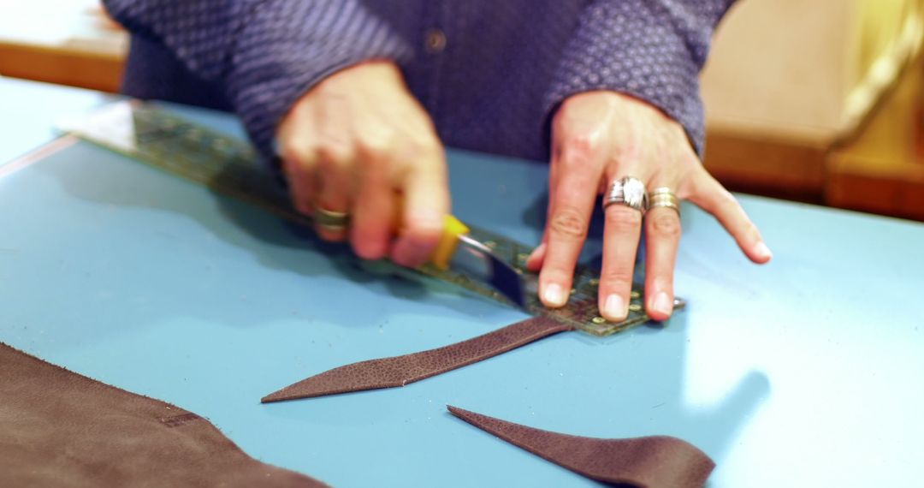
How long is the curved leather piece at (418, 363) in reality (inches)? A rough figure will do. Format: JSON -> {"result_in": 7}
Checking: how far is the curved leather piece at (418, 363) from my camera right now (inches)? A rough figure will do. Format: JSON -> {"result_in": 31}
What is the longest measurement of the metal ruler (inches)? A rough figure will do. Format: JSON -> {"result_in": 19}
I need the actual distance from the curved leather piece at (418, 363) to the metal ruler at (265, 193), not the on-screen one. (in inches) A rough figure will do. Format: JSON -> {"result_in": 10}
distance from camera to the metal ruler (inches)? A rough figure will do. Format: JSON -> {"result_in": 39}
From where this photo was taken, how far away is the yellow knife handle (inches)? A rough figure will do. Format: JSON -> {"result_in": 34}
